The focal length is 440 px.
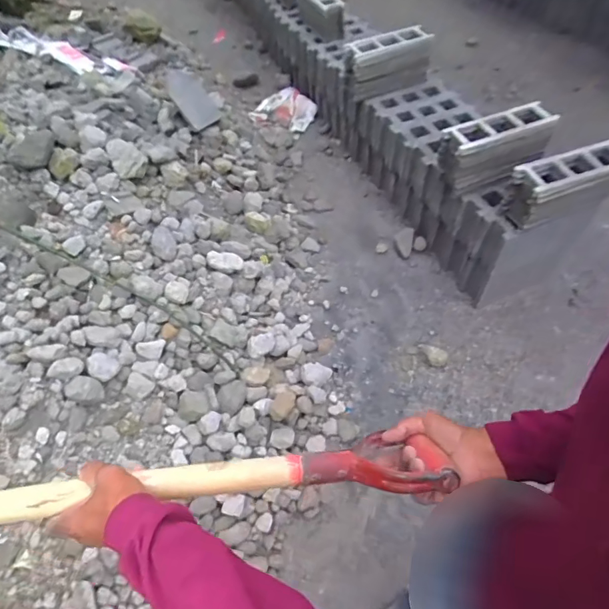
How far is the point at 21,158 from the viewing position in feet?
5.279

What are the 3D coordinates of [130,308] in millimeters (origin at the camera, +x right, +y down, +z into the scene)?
(-612, 15, 1528)

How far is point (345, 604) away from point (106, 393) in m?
0.936

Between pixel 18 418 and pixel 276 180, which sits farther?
pixel 276 180

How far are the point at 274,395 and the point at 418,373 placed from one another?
0.562m

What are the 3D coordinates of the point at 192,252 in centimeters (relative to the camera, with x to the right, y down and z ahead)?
(-44.6, -20.9, 173.9)

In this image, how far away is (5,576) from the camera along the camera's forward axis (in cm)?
114.0

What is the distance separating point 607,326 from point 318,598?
1.511 meters

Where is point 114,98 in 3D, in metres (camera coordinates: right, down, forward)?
(-0.930, -1.008, 2.136)

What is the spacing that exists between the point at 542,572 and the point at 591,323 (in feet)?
5.356

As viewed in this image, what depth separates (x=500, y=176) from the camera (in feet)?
5.428

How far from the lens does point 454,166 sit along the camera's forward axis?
1.542 metres

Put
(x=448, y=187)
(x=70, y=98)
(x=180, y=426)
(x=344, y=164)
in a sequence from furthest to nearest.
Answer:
(x=344, y=164) → (x=70, y=98) → (x=448, y=187) → (x=180, y=426)

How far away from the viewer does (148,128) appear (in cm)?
218.7

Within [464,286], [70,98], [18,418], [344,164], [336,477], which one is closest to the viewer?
[336,477]

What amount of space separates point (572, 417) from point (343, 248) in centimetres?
170.4

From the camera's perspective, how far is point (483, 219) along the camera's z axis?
157.9 cm

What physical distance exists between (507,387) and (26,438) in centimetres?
159.1

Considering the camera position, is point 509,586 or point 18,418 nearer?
point 509,586

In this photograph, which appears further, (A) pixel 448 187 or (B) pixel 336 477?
(A) pixel 448 187

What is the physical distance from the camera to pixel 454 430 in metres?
0.516

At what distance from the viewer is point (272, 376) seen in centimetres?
157.5

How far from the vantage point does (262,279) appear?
1.821m
